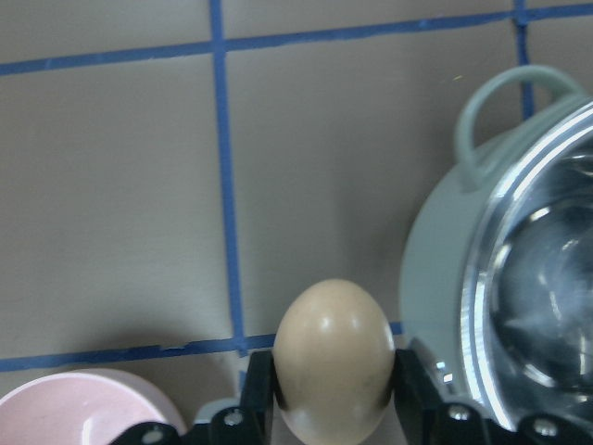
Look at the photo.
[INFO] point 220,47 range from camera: 347mm
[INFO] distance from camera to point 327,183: 343mm
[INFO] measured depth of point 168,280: 342mm
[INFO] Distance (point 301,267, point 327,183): 70mm
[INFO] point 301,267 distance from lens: 341mm
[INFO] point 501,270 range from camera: 296mm
